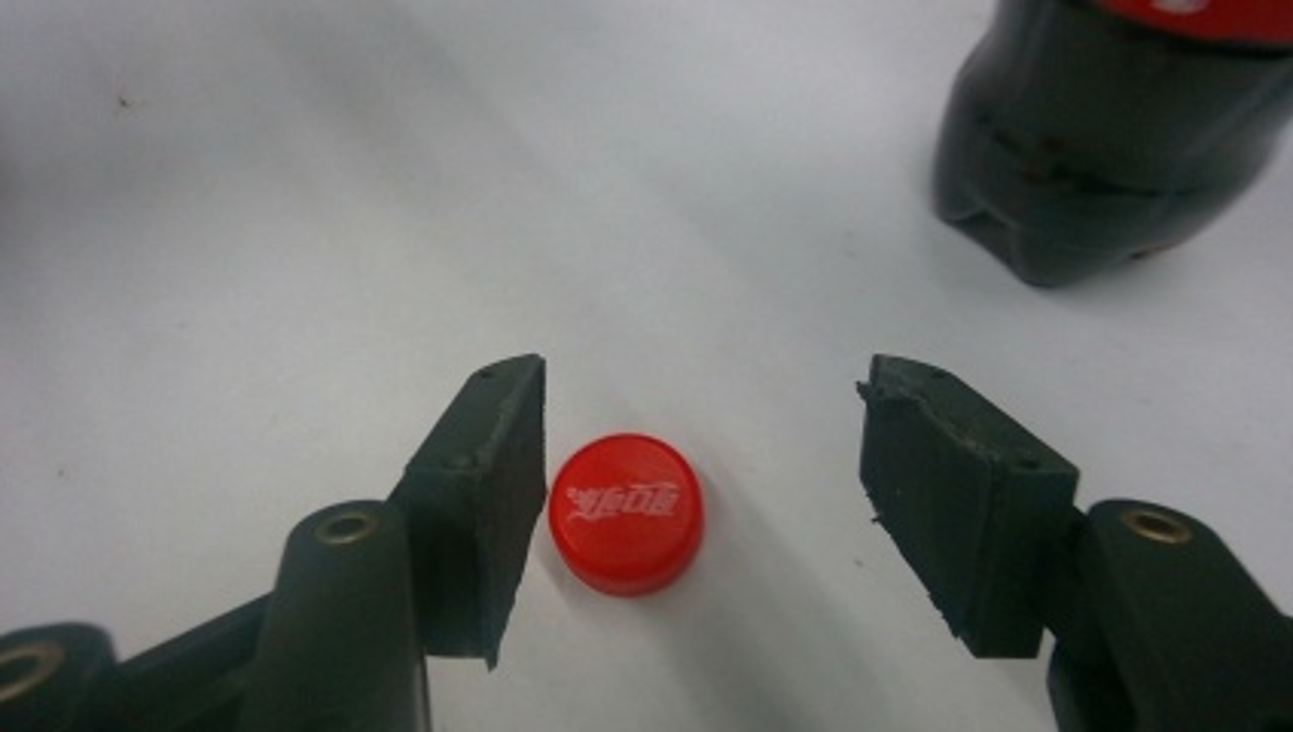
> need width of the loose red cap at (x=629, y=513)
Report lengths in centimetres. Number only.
2.8
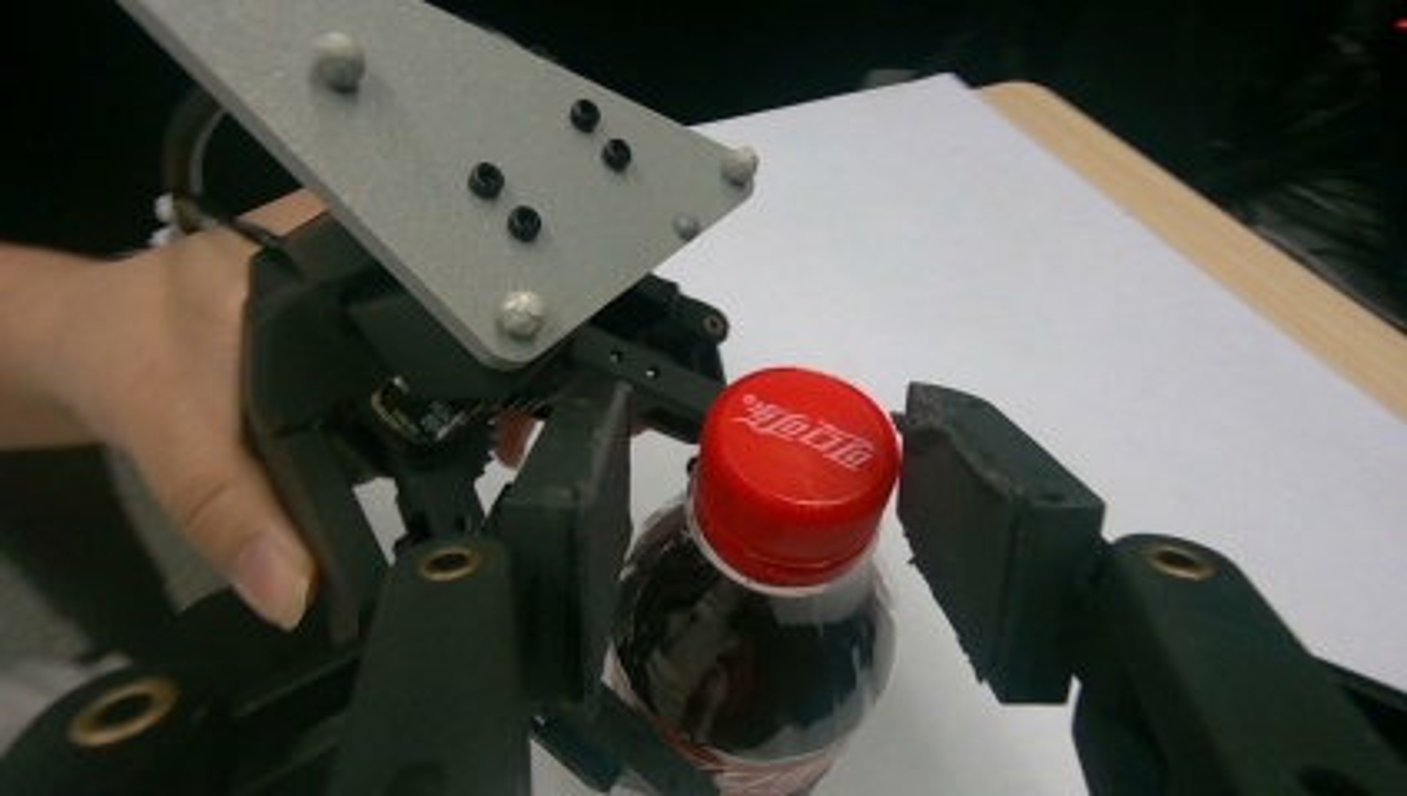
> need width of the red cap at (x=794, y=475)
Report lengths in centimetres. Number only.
2.8
